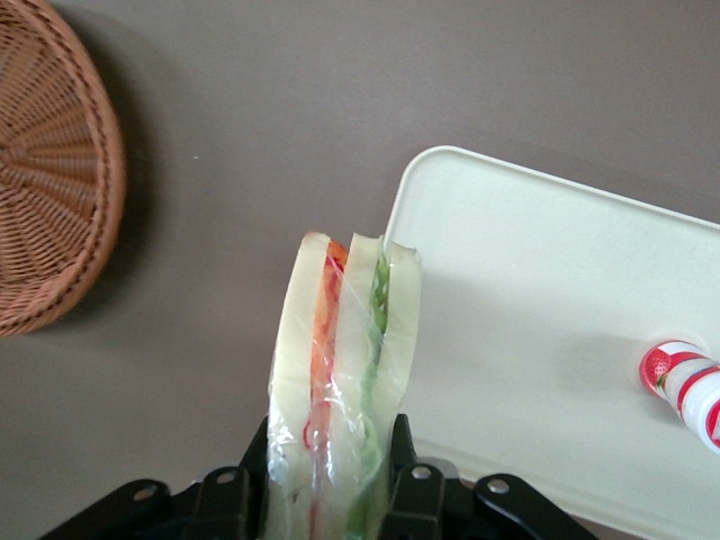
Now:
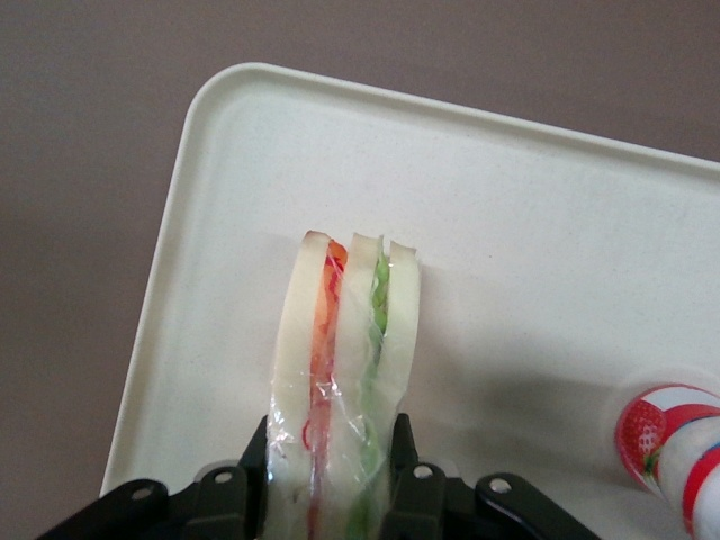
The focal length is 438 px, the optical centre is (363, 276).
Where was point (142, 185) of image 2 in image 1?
[361, 213]
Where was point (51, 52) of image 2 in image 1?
[299, 121]
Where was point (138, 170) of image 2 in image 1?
[359, 203]
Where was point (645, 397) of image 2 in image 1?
[659, 347]
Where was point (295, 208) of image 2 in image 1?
[465, 234]
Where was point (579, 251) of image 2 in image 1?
[633, 266]
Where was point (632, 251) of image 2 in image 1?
[663, 268]
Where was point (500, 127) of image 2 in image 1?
[595, 193]
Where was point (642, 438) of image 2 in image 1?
[657, 368]
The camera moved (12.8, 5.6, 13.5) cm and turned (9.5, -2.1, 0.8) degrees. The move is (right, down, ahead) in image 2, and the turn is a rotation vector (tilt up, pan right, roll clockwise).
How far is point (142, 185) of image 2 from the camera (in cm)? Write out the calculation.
Match in image 1: (361, 213)
Lens distortion: small
With the camera's turn undone = (361, 213) rotated by (-9.5, 2.1, -0.8) degrees = (377, 286)
Shift in x = 377 − 142 = 235 px
Pixels from centre = 377 − 363 = 14 px
Depth = (focal length × move right − pixels from centre × move ahead) / shift = (438 × 12.8 − 14 × 13.5) / 235 = (5606.4 − 189) / 235 = 5417.4 / 235 = 23.1 cm
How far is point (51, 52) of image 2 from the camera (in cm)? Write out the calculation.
Match in image 1: (299, 121)
Lens distortion: small
With the camera's turn undone = (299, 121) rotated by (-9.5, 2.1, -0.8) degrees = (316, 200)
Shift in x = 316 − 51 = 265 px
Pixels from centre = 316 − 363 = -47 px
Depth = (focal length × move right − pixels from centre × move ahead) / shift = (438 × 12.8 − (-47) × 13.5) / 265 = (5606.4 − (-634.5)) / 265 = 6240.9 / 265 = 23.6 cm
